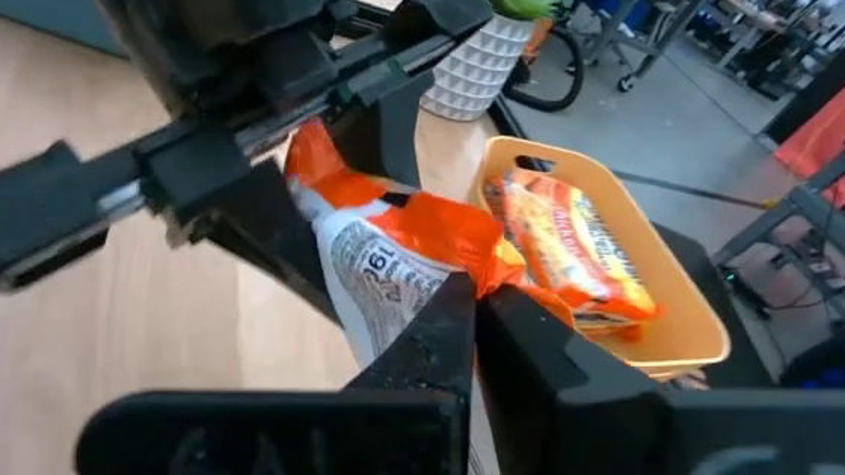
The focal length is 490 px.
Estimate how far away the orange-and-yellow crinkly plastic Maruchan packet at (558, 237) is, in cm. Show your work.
Real span: about 14.0 cm
Edges: (514, 170), (620, 329)
Apparent span = sqrt((620 - 514)^2 + (329 - 170)^2) = 191 px
Depth = focal length * real span / apparent span = 490 * 14.0 / 191 = 35.9 cm
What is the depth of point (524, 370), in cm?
6.7
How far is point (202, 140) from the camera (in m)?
0.132
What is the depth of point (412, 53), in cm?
17.4
